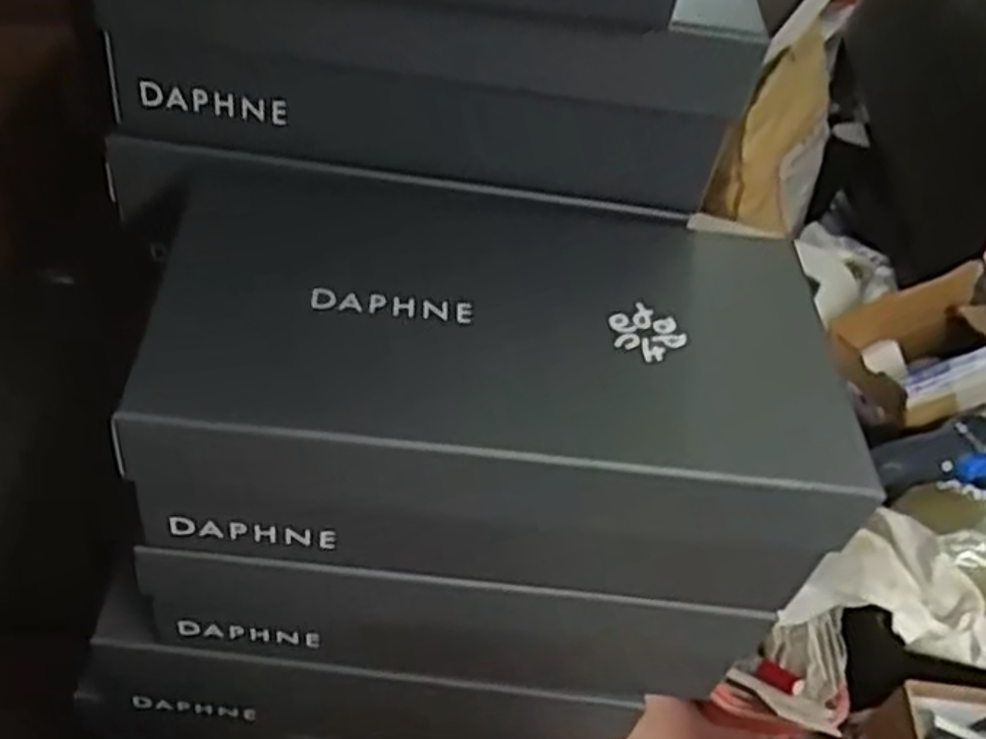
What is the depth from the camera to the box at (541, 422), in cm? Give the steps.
Edge pixels: (112, 416), (878, 498)
Real span across the view ≈ 36.9 cm
Apparent span = √((878 - 112)² + (498 - 416)²) = 770 px
Focal length ≈ 970 px
Depth = focal length · real span / apparent span = 970 · 36.9 / 770 = 46.5 cm
